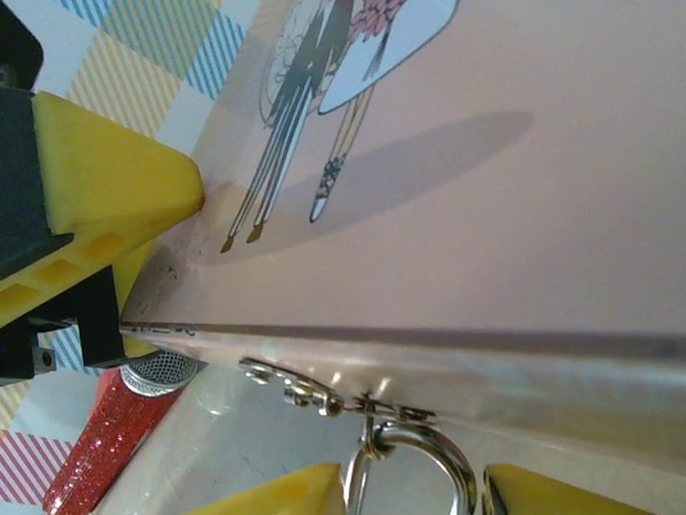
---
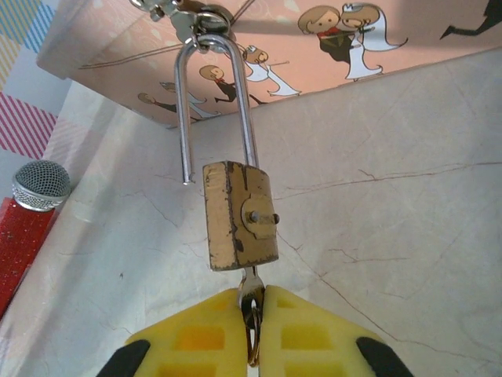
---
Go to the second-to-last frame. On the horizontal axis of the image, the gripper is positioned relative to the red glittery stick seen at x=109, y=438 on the right.
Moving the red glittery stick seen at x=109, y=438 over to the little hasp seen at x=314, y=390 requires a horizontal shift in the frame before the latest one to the right.
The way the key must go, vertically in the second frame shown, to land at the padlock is up.
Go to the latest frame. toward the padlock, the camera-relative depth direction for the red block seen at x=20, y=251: closer
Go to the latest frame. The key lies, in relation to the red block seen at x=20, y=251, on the right side of it in the image.
